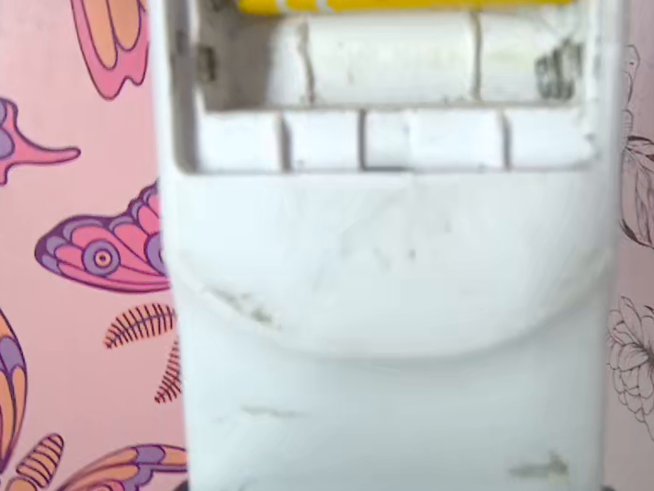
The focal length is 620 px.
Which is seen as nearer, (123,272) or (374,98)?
(374,98)

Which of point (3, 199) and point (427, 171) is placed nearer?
point (427, 171)

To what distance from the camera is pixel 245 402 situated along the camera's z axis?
84 mm

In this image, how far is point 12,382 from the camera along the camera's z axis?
508mm

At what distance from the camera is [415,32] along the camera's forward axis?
0.074 m

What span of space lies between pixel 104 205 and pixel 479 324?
42.2cm

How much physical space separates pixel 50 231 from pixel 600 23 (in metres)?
0.454

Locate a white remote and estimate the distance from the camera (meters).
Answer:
(387, 300), 0.074 meters

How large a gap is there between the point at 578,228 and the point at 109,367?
49.0 cm

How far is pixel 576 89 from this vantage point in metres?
0.071

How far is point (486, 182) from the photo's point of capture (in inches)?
2.72

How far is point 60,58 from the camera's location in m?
0.413

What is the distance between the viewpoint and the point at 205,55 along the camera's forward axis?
7.6 cm

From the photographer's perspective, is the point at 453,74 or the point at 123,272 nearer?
the point at 453,74

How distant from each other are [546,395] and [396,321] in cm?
2.1

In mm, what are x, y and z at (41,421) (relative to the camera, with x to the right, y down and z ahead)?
(-216, 123, 525)

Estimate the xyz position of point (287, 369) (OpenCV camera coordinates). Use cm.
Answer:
(-0.5, 1.4, 8.1)

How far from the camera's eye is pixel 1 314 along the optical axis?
485 millimetres
